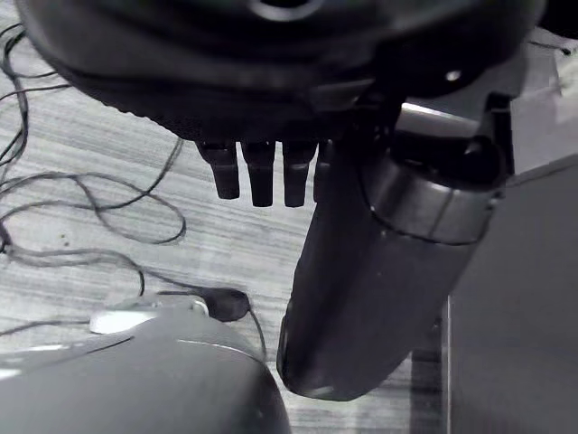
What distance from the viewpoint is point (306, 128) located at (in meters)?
0.07

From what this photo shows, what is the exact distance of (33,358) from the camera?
5.77 inches

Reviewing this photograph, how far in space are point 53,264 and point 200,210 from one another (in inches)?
11.58

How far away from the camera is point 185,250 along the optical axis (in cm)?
61.6

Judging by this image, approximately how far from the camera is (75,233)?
0.56 m

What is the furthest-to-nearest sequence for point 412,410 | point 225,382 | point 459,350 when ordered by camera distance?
point 412,410 → point 459,350 → point 225,382

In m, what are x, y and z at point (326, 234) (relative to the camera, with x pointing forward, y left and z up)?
(0.068, -0.006, -0.002)

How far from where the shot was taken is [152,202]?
61.6cm

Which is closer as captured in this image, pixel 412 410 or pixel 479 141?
pixel 479 141

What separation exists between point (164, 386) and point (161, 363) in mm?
18

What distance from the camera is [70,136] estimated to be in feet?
1.96

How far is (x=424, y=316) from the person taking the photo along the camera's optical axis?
0.228 ft

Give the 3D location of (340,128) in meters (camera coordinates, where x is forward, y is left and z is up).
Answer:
(0.069, -0.010, 0.025)

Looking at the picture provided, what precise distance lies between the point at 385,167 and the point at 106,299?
66.8 centimetres

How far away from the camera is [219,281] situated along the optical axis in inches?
24.57

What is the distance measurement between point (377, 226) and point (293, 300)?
0.04 meters

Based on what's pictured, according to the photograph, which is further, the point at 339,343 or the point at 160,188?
the point at 160,188

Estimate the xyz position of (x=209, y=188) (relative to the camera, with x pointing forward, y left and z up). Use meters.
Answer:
(0.663, 0.224, 0.093)

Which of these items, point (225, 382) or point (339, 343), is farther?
point (225, 382)

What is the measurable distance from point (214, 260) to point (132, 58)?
617 mm

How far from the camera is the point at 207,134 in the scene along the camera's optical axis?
0.08 m

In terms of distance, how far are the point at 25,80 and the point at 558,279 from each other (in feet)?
3.41

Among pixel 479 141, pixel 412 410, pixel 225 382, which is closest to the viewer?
pixel 479 141
